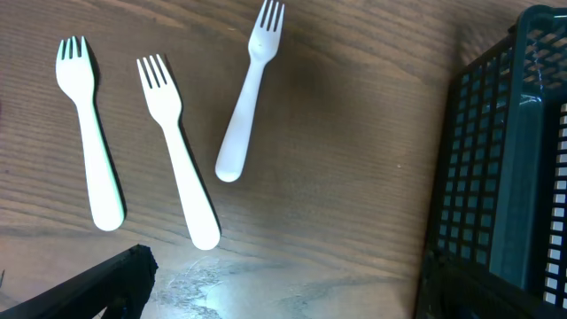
### Still short of the black basket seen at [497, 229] after the jaws advance 56 mm straight ahead?
yes

### Sideways adjustment for the black basket?
right: 134 mm

